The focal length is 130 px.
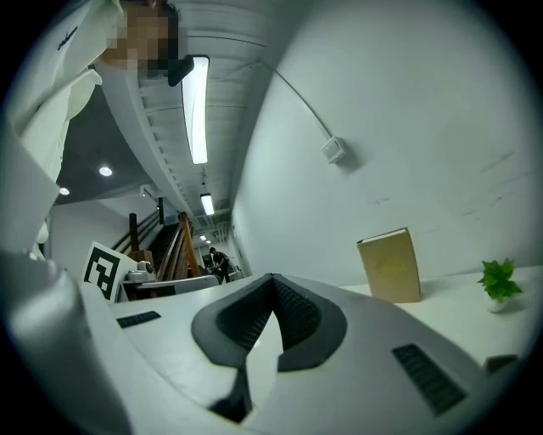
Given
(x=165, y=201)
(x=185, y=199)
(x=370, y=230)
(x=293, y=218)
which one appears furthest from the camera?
(x=165, y=201)

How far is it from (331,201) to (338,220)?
0.100m

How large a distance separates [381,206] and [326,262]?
18.37 inches

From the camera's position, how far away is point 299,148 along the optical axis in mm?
708

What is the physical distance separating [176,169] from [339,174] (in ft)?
7.978

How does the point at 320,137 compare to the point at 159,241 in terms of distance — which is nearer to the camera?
the point at 320,137

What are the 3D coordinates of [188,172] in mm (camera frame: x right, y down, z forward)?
(-1553, -742, 2034)

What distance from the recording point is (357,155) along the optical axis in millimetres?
432

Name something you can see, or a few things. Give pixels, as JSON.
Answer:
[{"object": "tan book", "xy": [390, 265]}, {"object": "small green plant", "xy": [498, 280]}]

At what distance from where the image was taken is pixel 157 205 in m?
4.259

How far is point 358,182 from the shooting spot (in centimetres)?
46.0

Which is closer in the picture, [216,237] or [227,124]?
[227,124]

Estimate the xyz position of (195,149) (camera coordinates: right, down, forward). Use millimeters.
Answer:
(-885, -709, 1233)

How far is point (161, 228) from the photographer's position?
406.2 cm

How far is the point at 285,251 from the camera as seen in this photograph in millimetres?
1169

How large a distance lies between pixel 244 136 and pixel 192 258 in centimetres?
284.0

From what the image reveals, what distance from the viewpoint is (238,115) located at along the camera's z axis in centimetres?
137.2

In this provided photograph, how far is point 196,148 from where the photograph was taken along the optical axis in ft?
4.007
